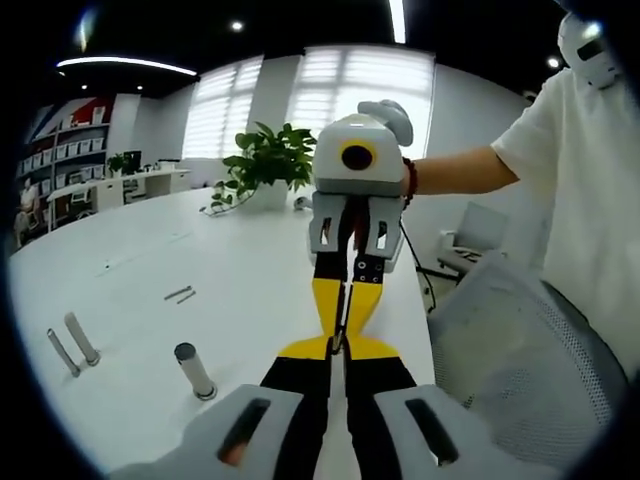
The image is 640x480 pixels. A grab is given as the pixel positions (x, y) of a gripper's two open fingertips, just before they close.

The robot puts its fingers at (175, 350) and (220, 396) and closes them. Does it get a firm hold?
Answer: Yes

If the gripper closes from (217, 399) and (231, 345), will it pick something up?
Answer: No

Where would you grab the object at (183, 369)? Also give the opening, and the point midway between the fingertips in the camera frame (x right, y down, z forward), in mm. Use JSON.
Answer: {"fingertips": [[175, 379], [214, 364]], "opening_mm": 42, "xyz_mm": [-120, 110, 127]}

